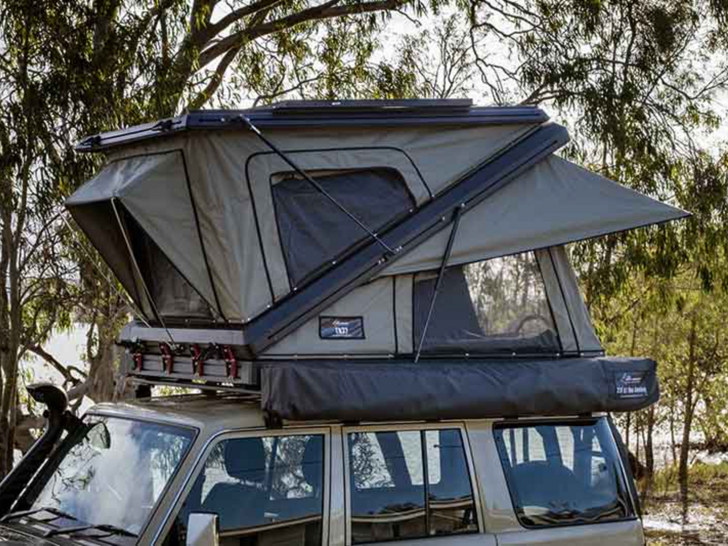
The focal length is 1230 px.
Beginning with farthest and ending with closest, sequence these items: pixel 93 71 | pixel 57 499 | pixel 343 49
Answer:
pixel 343 49
pixel 93 71
pixel 57 499

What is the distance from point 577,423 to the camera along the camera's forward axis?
6923 millimetres

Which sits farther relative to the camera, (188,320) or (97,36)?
(97,36)

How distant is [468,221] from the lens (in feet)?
23.1

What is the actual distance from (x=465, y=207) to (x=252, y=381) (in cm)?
175

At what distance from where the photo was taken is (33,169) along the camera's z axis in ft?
34.6

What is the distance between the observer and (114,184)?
6.82 metres

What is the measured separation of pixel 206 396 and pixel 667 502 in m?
13.8

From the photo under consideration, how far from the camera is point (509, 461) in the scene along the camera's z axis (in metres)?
6.58

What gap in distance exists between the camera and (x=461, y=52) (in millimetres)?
15056

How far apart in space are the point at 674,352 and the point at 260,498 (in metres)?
14.7

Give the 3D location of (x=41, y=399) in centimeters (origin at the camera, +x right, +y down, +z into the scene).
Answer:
(-176, 69, 670)

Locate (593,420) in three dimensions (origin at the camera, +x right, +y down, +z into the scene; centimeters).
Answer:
(131, 84, 700)

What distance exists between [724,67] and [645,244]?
3.04 metres

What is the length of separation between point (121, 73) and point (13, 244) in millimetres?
1897

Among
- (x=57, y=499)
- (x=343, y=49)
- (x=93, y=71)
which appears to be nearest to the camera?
(x=57, y=499)

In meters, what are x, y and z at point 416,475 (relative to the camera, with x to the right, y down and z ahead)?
(0.26, 1.02, 6.21)

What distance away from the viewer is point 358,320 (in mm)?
6543

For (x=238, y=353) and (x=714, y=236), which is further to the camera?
(x=714, y=236)

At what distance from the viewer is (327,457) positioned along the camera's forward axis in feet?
19.4

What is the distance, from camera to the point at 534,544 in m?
6.44

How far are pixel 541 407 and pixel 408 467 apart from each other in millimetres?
826
